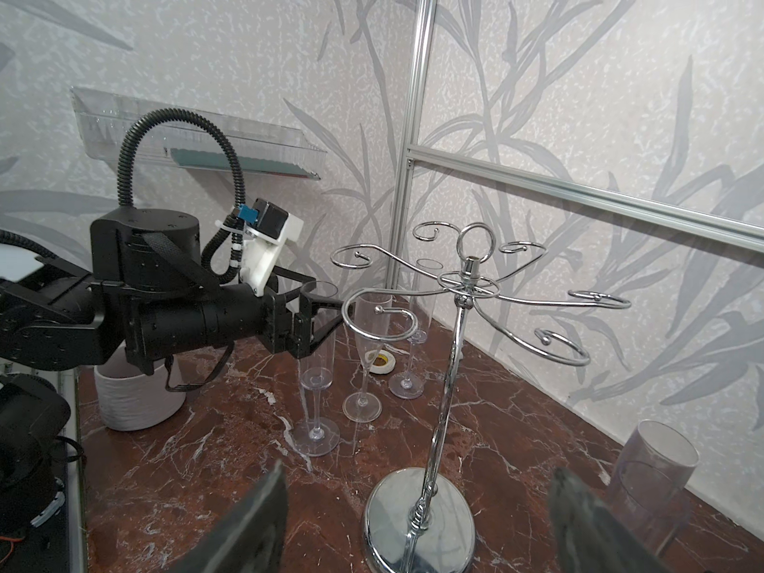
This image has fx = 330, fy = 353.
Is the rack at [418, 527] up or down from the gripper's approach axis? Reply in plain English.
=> In gripper coordinates, the vertical direction toward the rack at [418, 527] is down.
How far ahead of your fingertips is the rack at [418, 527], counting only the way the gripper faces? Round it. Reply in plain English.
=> Measured along the approach axis, the fingertips are short of the rack at [418, 527] by 7 in.
